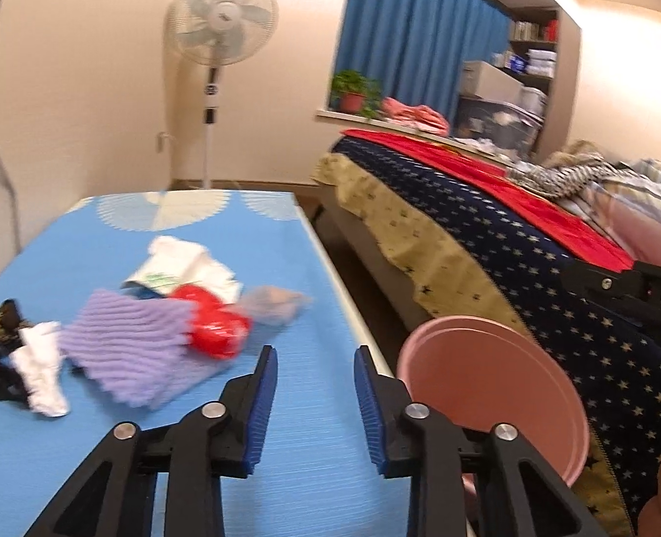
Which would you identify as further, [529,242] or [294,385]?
[529,242]

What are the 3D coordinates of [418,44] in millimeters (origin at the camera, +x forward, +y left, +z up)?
(1839, -721, 1782)

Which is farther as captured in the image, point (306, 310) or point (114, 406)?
point (306, 310)

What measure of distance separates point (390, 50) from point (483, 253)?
2198 mm

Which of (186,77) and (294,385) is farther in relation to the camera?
(186,77)

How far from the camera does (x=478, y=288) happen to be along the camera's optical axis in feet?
1.427

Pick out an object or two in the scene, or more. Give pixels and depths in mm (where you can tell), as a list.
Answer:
- white wad [40, 375]
- blue table [317, 473]: 162 mm
- purple foam net [131, 346]
- bin [488, 324]: 351 mm
- red wrapper [219, 326]: 216 mm
- standing fan [219, 23]

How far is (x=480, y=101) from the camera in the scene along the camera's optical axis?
6.419 feet

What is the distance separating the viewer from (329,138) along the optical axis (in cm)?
153.9

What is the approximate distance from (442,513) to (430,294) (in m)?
0.509

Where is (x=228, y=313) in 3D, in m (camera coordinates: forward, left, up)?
(0.232, 0.082, -0.036)

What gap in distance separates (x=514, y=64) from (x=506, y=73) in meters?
0.248

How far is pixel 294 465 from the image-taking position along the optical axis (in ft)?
0.540

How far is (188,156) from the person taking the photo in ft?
4.403

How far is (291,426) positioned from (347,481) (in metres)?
0.056

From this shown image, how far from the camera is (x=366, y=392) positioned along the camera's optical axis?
0.091 m

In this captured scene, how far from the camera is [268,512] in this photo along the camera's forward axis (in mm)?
132

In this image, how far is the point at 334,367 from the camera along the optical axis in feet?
0.805
